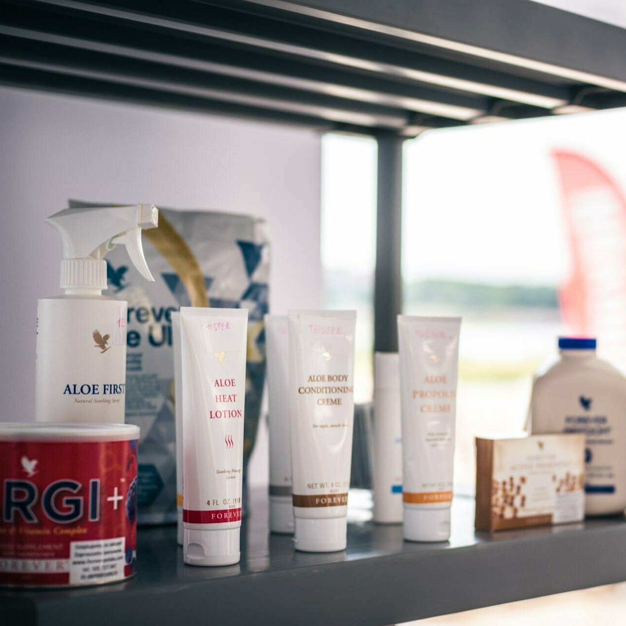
**Does the camera see the white spray bottle @ (87, 317) from a shorter distance than the small brown box? Yes or no?**
yes

**Does the camera see the printed foil bag from a shorter distance than the trigger spray nozzle? Yes or no?**
no

**Checking: how far is the slim white tube @ (212, 431) from the aloe body conditioning creme tube @ (321, 425), in millimetres? Tell me briefly.**
88 mm

**Estimate the camera's range to the point at (8, 153). Give it in millimetres. Answer in a sentence.**
It's about 1220 mm away.

**Camera distance of the point at (388, 5), in millimetres? Tell me briefly.**
About 949 mm.

